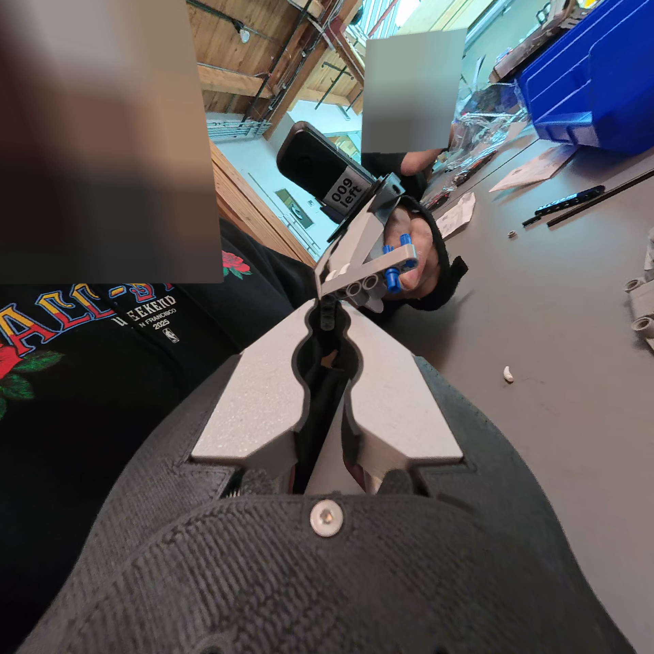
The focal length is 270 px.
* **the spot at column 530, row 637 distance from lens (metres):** 0.038
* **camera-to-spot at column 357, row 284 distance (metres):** 0.125
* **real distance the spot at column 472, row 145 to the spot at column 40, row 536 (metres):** 1.067
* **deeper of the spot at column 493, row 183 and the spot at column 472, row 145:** spot at column 472, row 145
